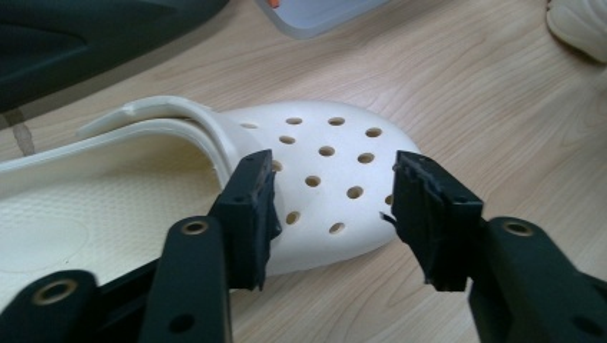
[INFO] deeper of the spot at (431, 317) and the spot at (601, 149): spot at (601, 149)
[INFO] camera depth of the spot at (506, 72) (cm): 31.0
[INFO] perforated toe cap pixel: (325, 186)
